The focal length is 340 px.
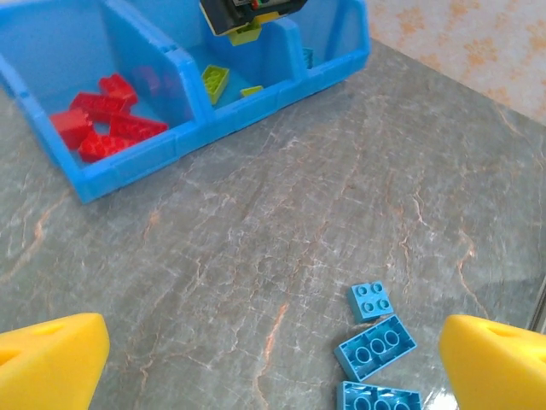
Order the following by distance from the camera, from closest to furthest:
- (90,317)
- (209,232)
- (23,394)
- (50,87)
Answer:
(23,394) < (90,317) < (209,232) < (50,87)

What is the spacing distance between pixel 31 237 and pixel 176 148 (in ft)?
0.558

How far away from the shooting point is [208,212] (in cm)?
37.6

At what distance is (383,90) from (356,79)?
0.162ft

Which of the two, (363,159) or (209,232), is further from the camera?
(363,159)

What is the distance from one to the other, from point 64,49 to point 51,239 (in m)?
0.262

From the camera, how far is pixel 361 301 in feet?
1.030

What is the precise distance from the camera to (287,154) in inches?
17.46

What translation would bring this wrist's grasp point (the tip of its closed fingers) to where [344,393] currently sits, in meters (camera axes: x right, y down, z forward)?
(0.058, 0.112, 0.168)

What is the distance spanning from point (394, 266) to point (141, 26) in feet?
1.275

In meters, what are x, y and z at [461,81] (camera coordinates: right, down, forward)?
(0.374, -0.240, 0.644)

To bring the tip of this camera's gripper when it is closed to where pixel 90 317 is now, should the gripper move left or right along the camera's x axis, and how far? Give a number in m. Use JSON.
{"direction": "left", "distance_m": 0.048}

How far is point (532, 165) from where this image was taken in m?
0.486

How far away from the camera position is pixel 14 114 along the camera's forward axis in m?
0.432

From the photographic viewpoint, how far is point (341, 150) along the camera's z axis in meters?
0.459

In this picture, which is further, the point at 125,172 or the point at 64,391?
the point at 125,172

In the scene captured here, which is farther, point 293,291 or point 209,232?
point 209,232

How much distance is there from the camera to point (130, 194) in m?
0.378

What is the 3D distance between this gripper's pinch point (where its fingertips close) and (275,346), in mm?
225

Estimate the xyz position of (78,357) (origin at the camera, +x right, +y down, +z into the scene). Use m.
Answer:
(-0.046, 0.037, 0.081)

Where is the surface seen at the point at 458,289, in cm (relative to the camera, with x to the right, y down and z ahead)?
(20.1, 8.9, 35.4)

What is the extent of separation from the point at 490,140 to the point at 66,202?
58.7 centimetres

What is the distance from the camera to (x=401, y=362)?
30.3 cm

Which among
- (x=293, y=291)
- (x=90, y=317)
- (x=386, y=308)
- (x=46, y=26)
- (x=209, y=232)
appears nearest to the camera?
(x=90, y=317)

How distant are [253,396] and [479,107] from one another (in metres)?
0.566

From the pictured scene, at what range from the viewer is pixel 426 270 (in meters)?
0.363

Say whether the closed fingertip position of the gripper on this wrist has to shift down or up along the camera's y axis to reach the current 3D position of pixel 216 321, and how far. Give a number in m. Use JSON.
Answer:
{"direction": "down", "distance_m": 0.071}
